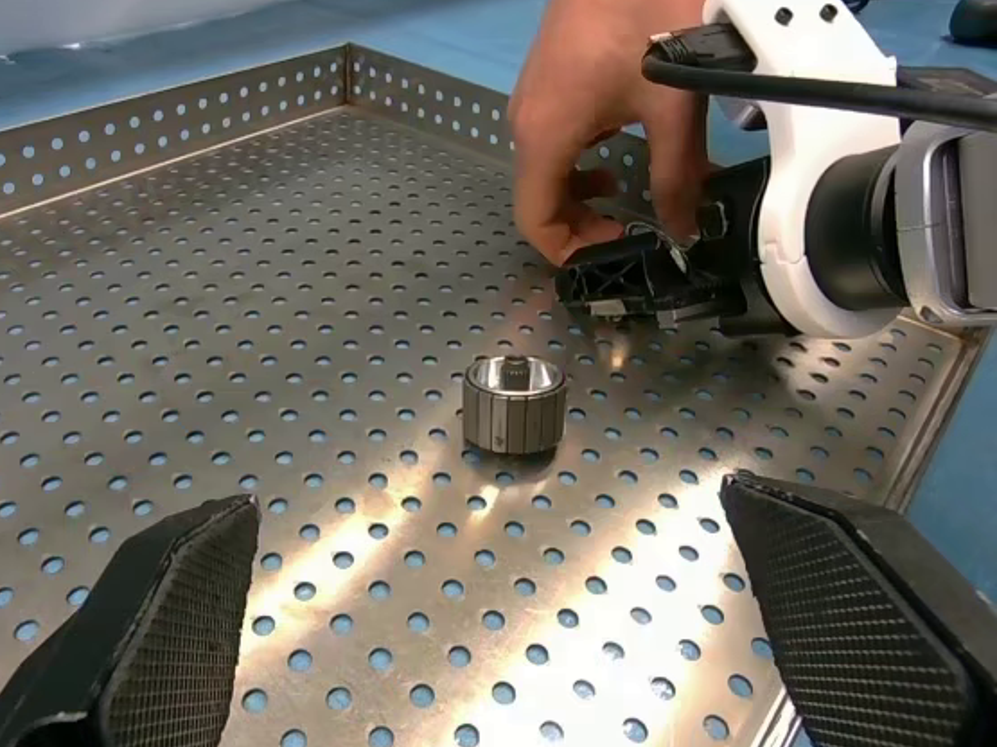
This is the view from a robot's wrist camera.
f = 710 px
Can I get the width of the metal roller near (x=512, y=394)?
Approximately 33 millimeters.
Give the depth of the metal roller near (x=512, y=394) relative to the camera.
Approximately 225 millimeters.
